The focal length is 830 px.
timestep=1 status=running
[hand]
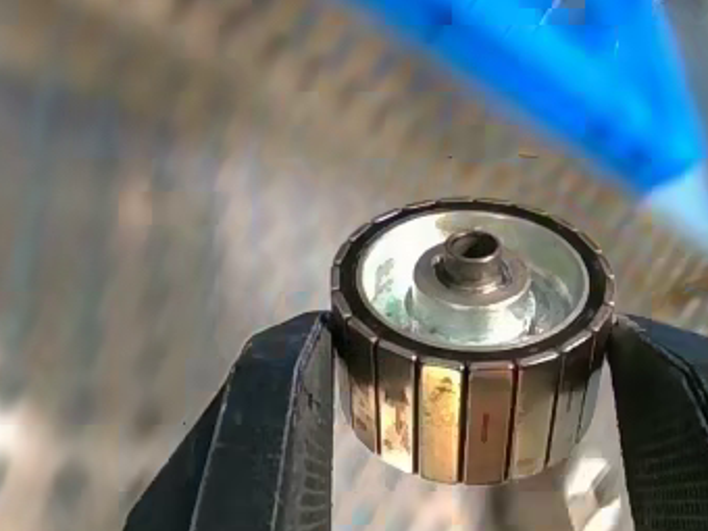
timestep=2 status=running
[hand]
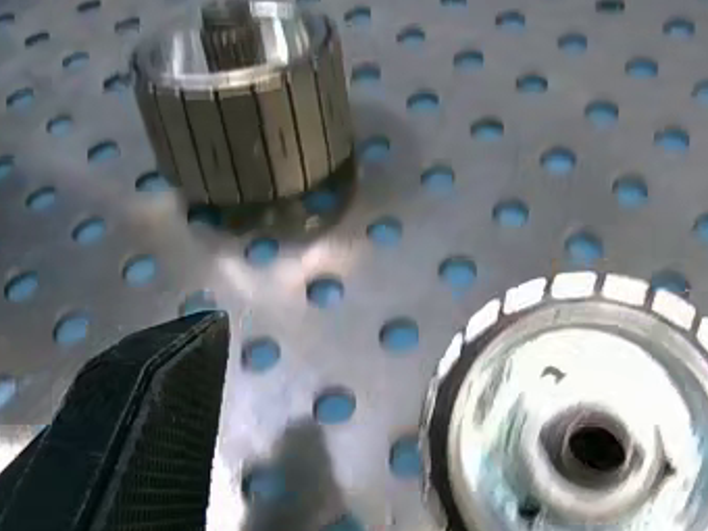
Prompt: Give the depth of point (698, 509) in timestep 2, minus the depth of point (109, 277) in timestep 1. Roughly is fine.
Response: -93 mm

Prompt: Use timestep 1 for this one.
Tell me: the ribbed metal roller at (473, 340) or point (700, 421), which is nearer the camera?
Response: point (700, 421)

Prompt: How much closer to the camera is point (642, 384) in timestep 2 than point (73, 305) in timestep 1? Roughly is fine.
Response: 78 mm

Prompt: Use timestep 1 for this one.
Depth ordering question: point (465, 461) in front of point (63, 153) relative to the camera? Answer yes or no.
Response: yes

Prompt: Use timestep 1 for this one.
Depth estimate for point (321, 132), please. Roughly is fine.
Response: about 244 mm

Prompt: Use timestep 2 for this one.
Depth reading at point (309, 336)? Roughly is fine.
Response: about 132 mm

